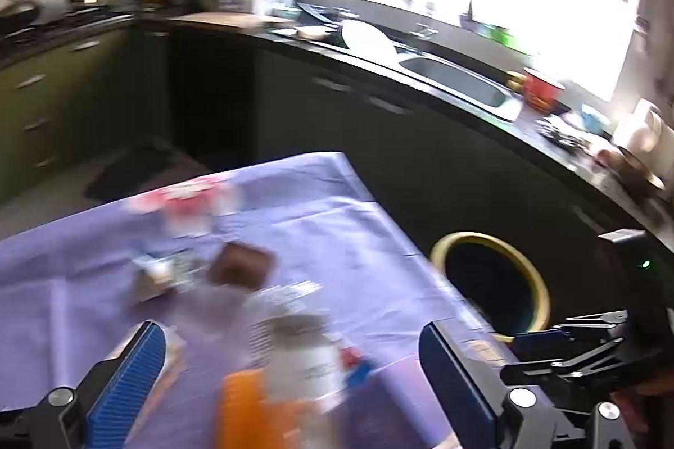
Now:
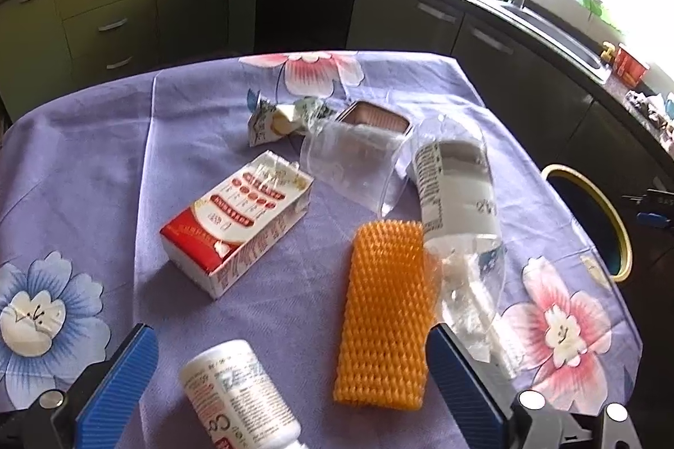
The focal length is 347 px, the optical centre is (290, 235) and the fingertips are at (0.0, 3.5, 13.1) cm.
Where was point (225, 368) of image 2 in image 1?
out of view
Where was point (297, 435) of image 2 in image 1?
out of view
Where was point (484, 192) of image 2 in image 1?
[313, 360]
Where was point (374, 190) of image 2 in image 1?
[241, 339]
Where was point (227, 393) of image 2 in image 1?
out of view
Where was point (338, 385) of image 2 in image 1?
out of view
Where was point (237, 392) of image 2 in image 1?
out of view
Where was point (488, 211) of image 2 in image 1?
[318, 376]
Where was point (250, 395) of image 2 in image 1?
out of view
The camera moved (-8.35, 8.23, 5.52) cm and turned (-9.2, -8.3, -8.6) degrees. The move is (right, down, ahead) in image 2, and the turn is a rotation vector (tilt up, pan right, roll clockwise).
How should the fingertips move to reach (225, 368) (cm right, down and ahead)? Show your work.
Same point in image 1: out of view, so can't triangulate
Depth by eye: about 16.9 cm
Right of the camera: about -3.4 cm
Down from the camera: about 7.0 cm
Offset = (right, down, depth) - fingertips = (-3.4, 7.0, 16.9) - (0.0, 3.5, 13.1) = (-3.4, 3.5, 3.8) cm
Is that point where the fingertips would close? no
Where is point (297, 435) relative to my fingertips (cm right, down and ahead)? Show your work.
Same point in image 1: out of view, so can't triangulate
Depth by eye: about 16.1 cm
Right of the camera: about 0.3 cm
Down from the camera: about 10.6 cm
Offset = (right, down, depth) - fingertips = (0.3, 10.6, 16.1) - (0.0, 3.5, 13.1) = (0.3, 7.1, 3.0) cm
Is that point where the fingertips would close? no
